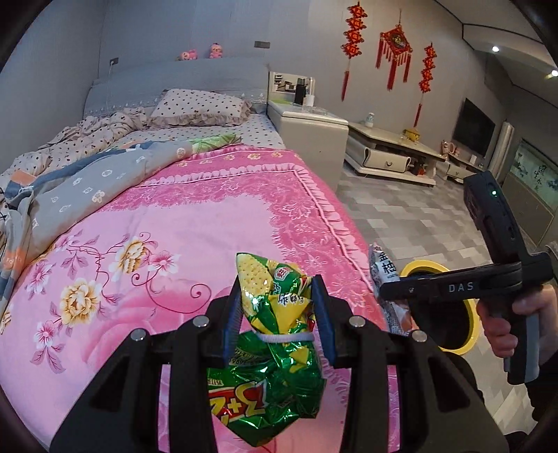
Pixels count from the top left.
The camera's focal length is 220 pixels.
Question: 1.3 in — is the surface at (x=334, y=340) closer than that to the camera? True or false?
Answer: False.

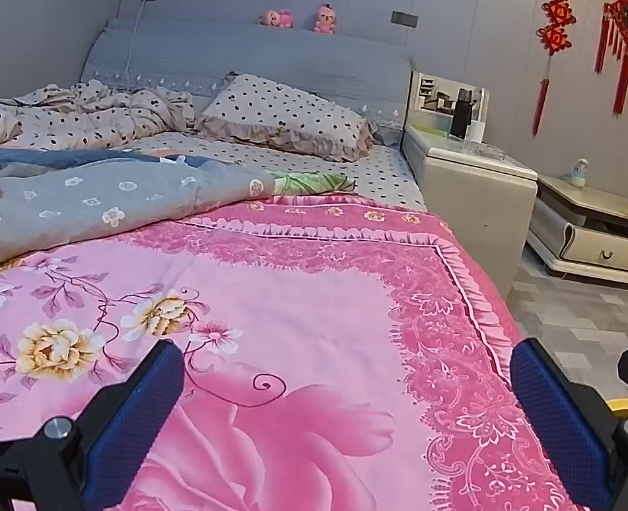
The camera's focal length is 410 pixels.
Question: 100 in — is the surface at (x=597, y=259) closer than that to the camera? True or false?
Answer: True.

